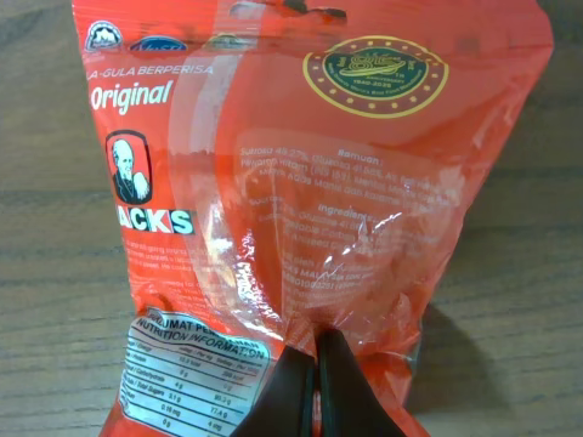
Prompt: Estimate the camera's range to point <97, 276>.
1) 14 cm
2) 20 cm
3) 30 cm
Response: 1

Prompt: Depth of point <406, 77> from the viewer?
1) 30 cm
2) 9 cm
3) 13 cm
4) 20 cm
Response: 2

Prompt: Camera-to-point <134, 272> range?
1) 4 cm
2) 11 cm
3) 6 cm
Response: 2

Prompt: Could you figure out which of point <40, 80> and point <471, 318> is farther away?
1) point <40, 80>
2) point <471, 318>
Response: 1

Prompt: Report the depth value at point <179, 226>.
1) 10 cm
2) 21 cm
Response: 1

